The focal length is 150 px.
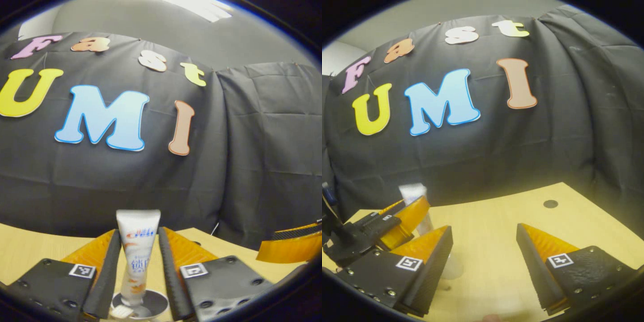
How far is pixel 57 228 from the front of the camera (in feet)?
1.459

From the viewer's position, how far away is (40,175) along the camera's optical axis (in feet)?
1.421

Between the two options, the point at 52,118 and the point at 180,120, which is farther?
the point at 180,120

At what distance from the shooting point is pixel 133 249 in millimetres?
107

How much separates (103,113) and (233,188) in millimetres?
1005

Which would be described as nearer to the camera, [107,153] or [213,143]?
[107,153]

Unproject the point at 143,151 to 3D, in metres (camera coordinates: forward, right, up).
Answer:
(0.709, -0.086, 0.053)

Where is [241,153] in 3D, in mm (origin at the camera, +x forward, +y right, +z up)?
(931, 601, 63)

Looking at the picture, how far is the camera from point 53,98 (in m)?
0.475

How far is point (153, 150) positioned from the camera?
737 mm

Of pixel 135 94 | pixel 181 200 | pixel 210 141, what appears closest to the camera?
pixel 135 94

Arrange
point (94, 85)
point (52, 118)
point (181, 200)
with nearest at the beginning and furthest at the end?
point (52, 118) < point (94, 85) < point (181, 200)

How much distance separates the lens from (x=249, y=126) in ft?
2.977

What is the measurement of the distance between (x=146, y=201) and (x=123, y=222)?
632 mm

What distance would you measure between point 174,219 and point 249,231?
0.617 meters

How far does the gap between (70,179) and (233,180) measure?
1.031m

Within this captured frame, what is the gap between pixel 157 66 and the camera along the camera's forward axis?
812 millimetres

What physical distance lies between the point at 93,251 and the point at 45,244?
40.9cm

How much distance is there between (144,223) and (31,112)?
733mm

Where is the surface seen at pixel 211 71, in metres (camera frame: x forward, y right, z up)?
(1.123, 0.579, 1.048)

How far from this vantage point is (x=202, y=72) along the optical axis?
3.373ft

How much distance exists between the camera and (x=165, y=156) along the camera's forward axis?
0.771m

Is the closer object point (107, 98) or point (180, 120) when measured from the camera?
point (107, 98)
